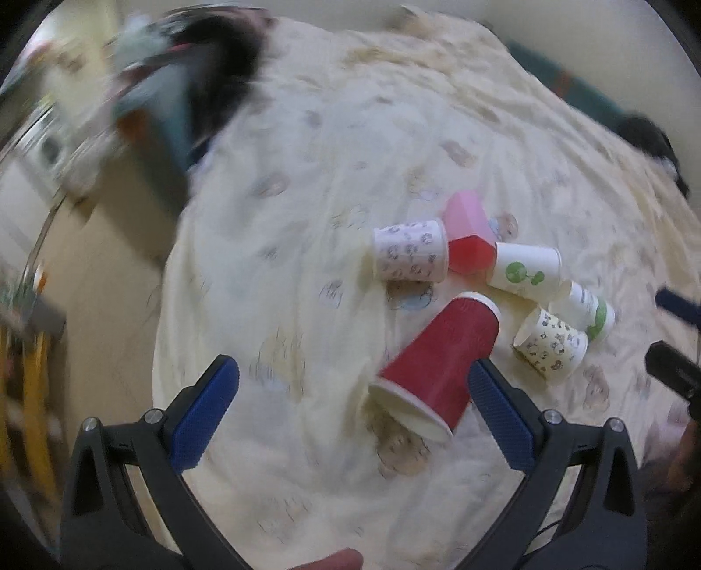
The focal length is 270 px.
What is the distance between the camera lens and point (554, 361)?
0.703 feet

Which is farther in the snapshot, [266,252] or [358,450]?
[266,252]

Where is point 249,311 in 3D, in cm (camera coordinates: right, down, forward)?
(-9.8, 2.9, 24.6)

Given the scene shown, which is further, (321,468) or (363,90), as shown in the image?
(363,90)

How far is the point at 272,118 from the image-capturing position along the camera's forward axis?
1.341 ft

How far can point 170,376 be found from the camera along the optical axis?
0.209 metres

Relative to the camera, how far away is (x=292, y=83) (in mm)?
514

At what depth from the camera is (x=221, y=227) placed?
0.912 ft

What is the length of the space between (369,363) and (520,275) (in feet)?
0.627

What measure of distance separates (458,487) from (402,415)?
0.099 meters

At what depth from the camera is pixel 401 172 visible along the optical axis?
389mm

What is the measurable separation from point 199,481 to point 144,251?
0.891 metres

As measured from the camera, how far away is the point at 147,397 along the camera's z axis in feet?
2.251

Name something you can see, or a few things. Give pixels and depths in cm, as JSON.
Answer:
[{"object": "yellow bear-print bedspread", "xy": [307, 219], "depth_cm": 32.0}, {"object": "big red ribbed cup", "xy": [438, 368], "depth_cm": 18.9}]

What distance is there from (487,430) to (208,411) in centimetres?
25.8

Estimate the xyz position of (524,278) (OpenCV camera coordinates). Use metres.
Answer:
(0.192, -0.004, 0.257)

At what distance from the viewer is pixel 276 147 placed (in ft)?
1.185

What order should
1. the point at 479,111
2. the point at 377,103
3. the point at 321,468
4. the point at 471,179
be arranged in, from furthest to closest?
the point at 479,111 > the point at 377,103 > the point at 471,179 > the point at 321,468
